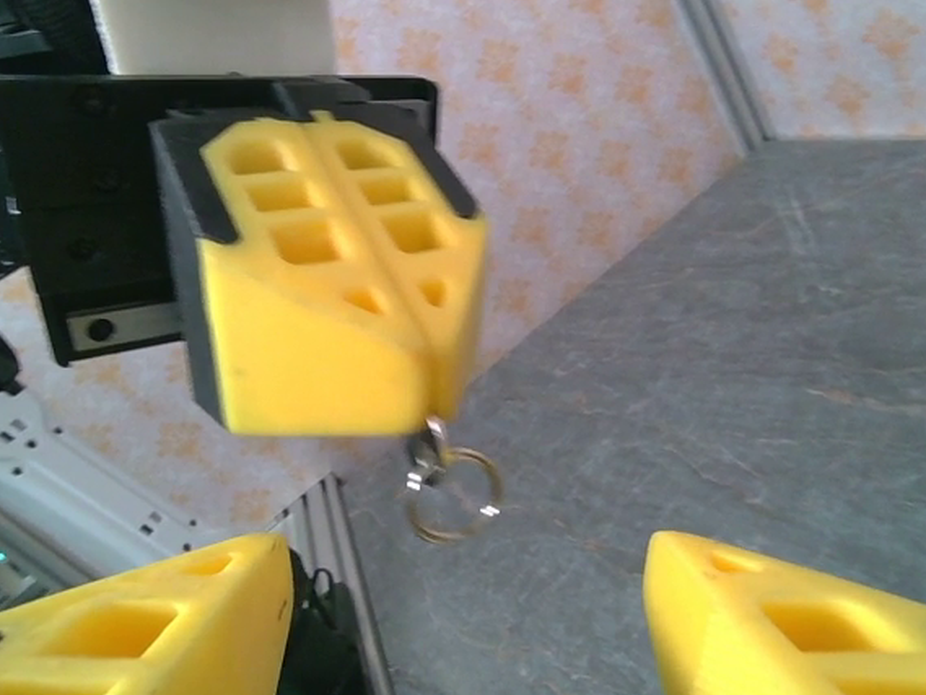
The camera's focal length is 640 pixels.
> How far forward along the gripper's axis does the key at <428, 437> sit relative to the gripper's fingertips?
0.012 m
